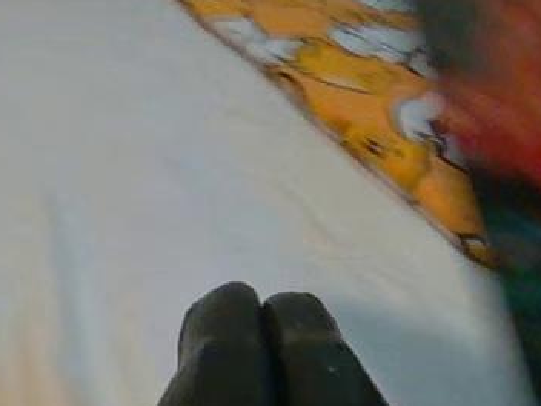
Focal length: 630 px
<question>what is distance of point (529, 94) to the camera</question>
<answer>22.3 cm.</answer>
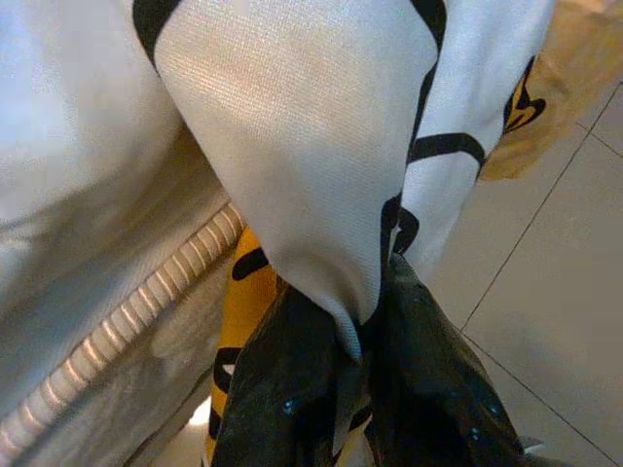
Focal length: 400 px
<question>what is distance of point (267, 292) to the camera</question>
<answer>9.9 cm.</answer>
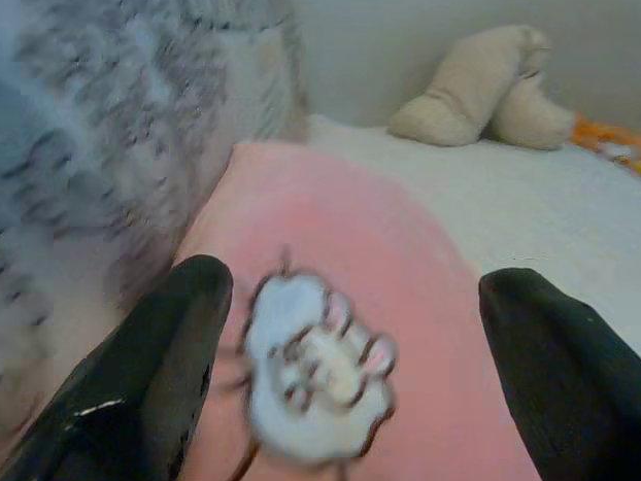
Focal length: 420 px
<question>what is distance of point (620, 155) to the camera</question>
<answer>117.6 cm.</answer>
